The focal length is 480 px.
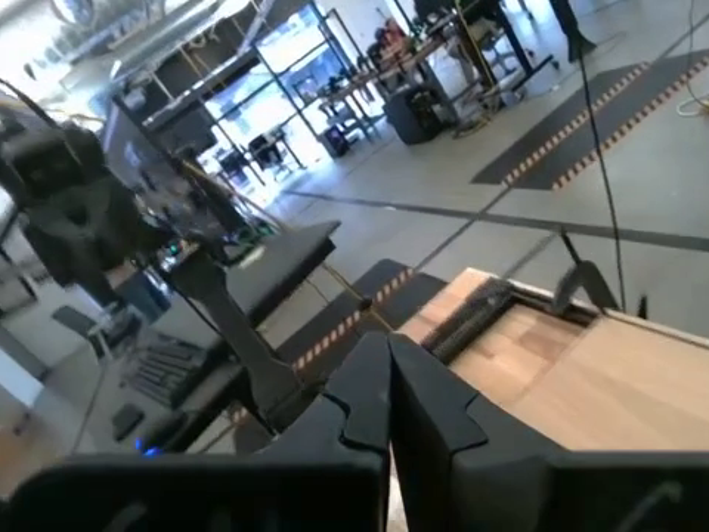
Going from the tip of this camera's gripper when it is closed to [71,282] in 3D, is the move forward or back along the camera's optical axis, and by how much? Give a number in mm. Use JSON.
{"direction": "forward", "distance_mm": 246}

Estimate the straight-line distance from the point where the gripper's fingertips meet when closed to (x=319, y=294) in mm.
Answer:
3234

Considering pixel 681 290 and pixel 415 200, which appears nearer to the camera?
pixel 681 290

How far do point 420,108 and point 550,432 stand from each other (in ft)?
15.565

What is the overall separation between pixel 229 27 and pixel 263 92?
0.739 meters

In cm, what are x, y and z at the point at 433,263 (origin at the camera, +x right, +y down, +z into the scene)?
(47.1, -1.3, 289.7)

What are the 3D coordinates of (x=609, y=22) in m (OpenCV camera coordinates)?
(2.490, -2.376, 4.728)

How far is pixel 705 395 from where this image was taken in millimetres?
442

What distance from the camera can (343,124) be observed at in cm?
563.8

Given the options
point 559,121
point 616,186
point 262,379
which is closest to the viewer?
point 262,379

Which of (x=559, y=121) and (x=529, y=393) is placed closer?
(x=529, y=393)

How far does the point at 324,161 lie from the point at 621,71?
3274 mm

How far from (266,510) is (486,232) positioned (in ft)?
9.559

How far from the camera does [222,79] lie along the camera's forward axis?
5.234 m

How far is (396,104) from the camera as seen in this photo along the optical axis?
4.965m

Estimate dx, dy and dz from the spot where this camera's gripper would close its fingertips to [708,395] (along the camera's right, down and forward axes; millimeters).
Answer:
(314, 99, 332)

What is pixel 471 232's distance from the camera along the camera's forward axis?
9.664 ft

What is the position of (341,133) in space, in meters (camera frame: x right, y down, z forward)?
(-0.151, -1.551, 5.660)

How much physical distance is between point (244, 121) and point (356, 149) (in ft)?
4.404

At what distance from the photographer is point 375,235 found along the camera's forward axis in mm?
3783

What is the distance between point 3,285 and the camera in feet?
1.138

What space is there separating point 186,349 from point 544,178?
7.955ft

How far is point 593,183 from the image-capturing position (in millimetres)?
2601

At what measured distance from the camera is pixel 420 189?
4.042m

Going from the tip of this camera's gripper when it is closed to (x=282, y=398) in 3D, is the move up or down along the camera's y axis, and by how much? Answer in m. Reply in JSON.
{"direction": "down", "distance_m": 0.163}

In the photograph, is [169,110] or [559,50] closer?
[559,50]

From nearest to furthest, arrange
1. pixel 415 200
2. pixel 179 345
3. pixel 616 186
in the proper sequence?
pixel 179 345 < pixel 616 186 < pixel 415 200
